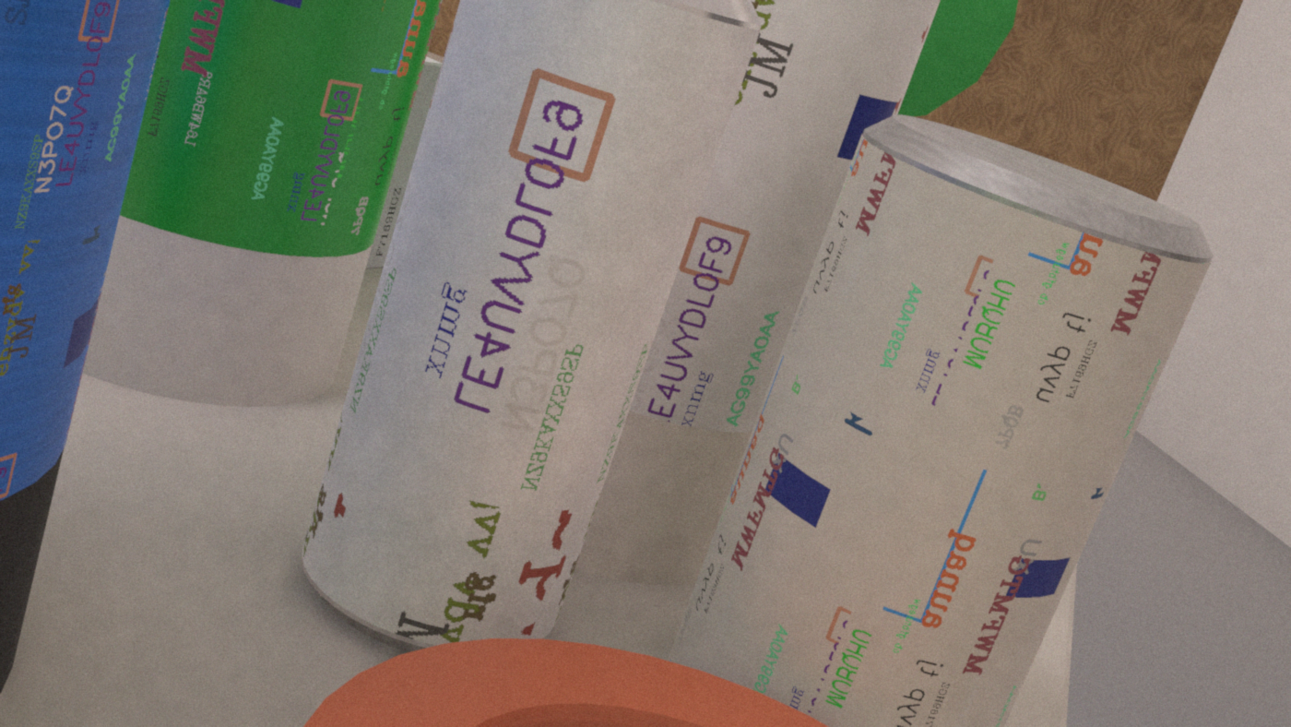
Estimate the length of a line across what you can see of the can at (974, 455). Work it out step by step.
Physical size ~ 6.3 cm
Opposite edges: (771, 380), (1102, 503)
Size in the image = sqrt((1102 - 771)**2 + (503 - 380)**2) = 353 px
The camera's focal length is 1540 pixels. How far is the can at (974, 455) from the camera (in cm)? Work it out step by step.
Distance from the camera = focal length * physical size / size in the image = 1540 * 6.3 / 353 = 27.5 cm
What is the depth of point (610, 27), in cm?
25.5
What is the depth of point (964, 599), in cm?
26.9
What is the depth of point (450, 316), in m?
0.27
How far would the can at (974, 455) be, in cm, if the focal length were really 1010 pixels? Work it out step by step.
Distance from the camera = focal length * physical size / size in the image = 1010 * 6.3 / 353 = 18.0 cm
